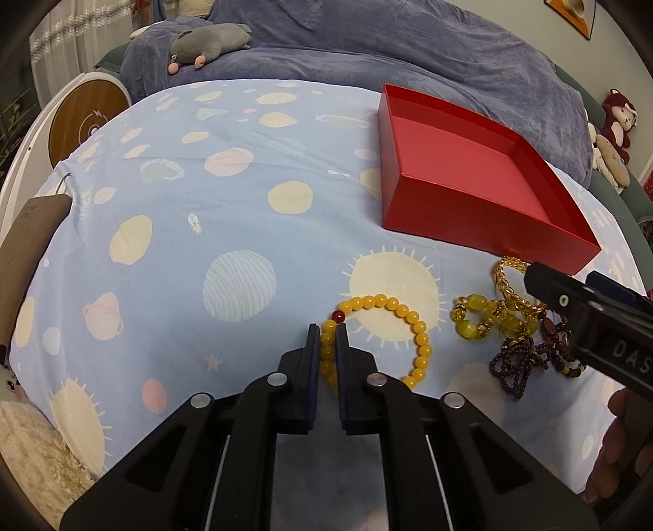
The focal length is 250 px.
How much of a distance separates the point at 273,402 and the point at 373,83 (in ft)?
2.980

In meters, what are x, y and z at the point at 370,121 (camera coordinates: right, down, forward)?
(0.057, -0.189, 0.289)

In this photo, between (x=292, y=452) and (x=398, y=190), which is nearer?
(x=292, y=452)

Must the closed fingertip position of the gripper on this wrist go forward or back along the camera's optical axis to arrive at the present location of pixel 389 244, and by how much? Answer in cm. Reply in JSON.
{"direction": "forward", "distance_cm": 4.0}

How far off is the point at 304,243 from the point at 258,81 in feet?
1.392

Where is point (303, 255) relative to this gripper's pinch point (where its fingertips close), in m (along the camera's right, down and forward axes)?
(-0.014, -0.041, 0.028)

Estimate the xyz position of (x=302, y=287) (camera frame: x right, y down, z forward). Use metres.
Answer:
(-0.014, 0.013, 0.146)

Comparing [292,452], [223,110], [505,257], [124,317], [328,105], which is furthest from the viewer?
[328,105]

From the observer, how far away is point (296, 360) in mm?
89

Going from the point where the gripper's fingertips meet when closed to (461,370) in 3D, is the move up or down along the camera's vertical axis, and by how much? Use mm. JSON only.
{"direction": "down", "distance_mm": 27}

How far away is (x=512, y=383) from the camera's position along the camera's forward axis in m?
0.118

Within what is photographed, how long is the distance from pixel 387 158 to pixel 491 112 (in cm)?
91.9

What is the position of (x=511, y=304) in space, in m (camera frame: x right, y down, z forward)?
(0.134, 0.028, 0.145)

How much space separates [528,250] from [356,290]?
6.25 inches

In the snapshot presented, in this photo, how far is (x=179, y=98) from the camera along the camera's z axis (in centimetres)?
32.8

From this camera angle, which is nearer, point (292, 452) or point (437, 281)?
point (292, 452)

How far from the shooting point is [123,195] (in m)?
0.177

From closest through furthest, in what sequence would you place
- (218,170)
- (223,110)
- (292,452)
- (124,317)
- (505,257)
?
(292,452)
(124,317)
(505,257)
(218,170)
(223,110)

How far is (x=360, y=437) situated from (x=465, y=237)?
0.153m

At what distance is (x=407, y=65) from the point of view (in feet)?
2.541

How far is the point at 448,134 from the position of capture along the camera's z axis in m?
0.302

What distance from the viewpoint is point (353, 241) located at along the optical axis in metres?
0.168

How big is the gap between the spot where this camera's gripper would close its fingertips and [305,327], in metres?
0.012

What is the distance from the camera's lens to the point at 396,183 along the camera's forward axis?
0.477 feet

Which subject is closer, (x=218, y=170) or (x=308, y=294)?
(x=308, y=294)

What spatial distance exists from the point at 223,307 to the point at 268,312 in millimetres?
27

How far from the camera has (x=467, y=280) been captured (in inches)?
6.33
